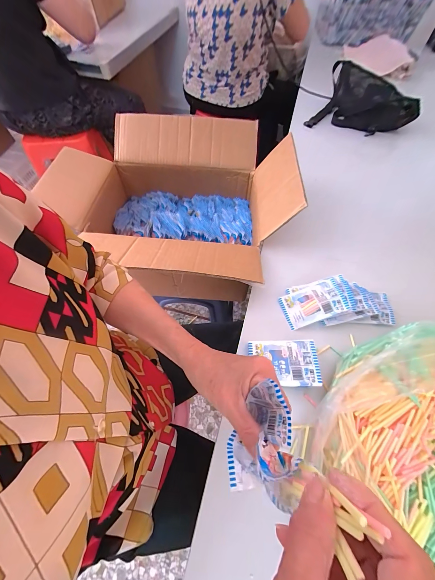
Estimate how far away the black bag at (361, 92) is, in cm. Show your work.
Edge pixels: (331, 69), (419, 115)
Actual size ≈ 30.7 cm
Apparent size = sqrt((419 - 331)^2 + (115 - 69)^2) = 99 px
Focal length ≈ 240 px
Depth = focal length * actual size / apparent size = 240 * 30.7 / 99 = 74.4 cm
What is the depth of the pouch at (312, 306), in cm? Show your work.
Edge pixels: (283, 313), (351, 290)
Actual size ≈ 12.9 cm
Apparent size = sqrt((351 - 283)^2 + (313 - 290)^2) = 72 px
Depth = focal length * actual size / apparent size = 240 * 12.9 / 72 = 43.0 cm
